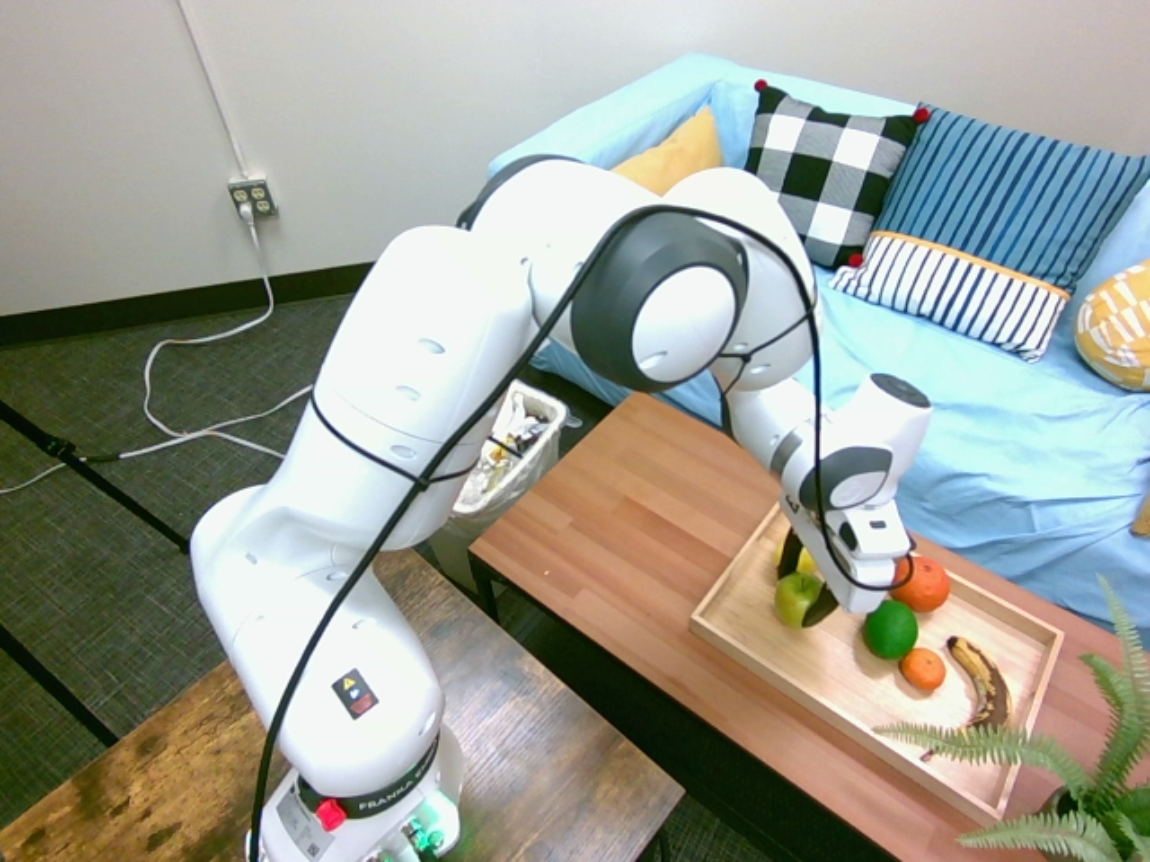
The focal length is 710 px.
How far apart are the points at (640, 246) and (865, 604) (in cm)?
58.2
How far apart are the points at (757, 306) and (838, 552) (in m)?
0.443
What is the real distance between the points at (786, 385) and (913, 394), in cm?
12.4
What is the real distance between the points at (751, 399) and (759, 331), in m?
0.260
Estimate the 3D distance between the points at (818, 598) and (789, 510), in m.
0.117
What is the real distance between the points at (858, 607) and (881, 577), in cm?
4.5
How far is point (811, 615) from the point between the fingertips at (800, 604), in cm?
4.8
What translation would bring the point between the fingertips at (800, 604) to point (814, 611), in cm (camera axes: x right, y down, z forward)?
0.0, -0.5, -5.6
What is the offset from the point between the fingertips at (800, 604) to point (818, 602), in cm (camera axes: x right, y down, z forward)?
0.2, -1.8, -6.4
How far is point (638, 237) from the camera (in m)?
0.375
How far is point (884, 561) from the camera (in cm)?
77.4
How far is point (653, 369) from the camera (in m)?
0.394
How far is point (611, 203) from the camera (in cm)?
40.2
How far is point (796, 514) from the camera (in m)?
0.906
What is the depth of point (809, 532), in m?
0.877
